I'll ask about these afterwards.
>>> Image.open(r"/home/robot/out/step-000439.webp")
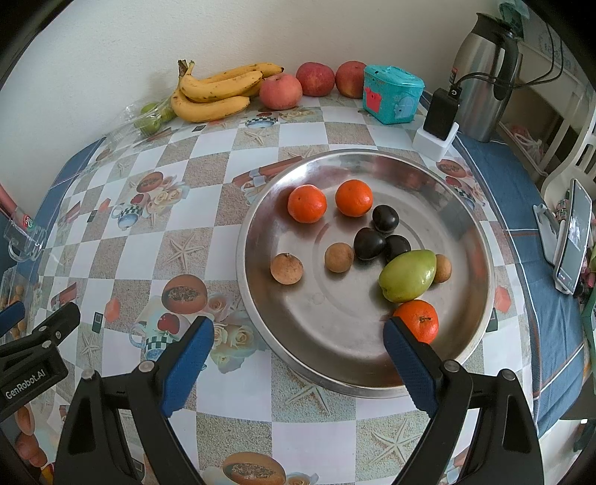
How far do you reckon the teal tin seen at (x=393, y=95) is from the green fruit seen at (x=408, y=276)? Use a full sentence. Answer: The actual distance between the teal tin seen at (x=393, y=95) and the green fruit seen at (x=408, y=276) is close to 27.2 cm.
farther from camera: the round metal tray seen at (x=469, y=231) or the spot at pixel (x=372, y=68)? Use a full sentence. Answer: Depth comparison of the round metal tray seen at (x=469, y=231) and the spot at pixel (x=372, y=68): the farther is the spot at pixel (x=372, y=68).
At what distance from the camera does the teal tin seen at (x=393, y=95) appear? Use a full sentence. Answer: In camera coordinates, the teal tin seen at (x=393, y=95) has a depth of 25.0 cm.
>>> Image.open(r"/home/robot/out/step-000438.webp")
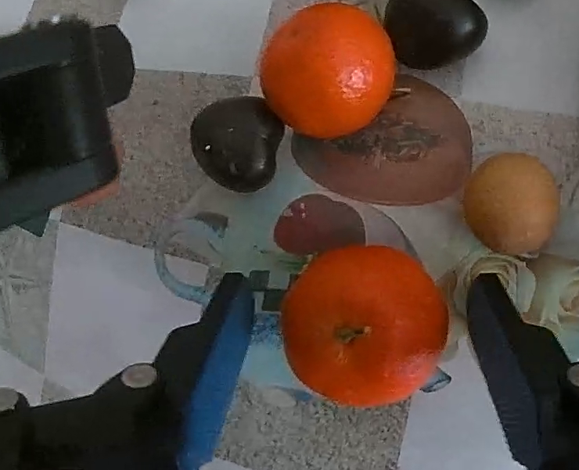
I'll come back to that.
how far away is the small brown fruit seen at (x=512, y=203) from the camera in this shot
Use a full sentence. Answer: The camera is separated from the small brown fruit seen at (x=512, y=203) by 10.3 cm.
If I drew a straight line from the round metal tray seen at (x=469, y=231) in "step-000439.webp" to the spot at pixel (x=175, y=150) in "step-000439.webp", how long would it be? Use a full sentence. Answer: The real-world distance between the round metal tray seen at (x=469, y=231) in "step-000439.webp" and the spot at pixel (x=175, y=150) in "step-000439.webp" is approximately 41.8 cm.
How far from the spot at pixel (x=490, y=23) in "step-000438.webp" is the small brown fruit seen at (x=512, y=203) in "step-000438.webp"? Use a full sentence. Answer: The estimated distance from the spot at pixel (x=490, y=23) in "step-000438.webp" to the small brown fruit seen at (x=512, y=203) in "step-000438.webp" is 6.2 cm.
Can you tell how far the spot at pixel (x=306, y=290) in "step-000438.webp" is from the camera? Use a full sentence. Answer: Seen from the camera, the spot at pixel (x=306, y=290) in "step-000438.webp" lies at a depth of 11.0 cm.
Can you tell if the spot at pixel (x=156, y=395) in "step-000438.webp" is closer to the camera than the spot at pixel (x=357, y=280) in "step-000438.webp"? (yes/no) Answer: Yes.
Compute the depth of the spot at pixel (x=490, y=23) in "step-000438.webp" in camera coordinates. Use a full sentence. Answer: Measured from the camera, the spot at pixel (x=490, y=23) in "step-000438.webp" is 12.6 cm away.
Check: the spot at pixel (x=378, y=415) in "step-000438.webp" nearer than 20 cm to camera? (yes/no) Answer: Yes.
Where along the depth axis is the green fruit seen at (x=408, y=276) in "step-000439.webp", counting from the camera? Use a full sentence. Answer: The green fruit seen at (x=408, y=276) in "step-000439.webp" appears at a camera distance of 15.6 cm.
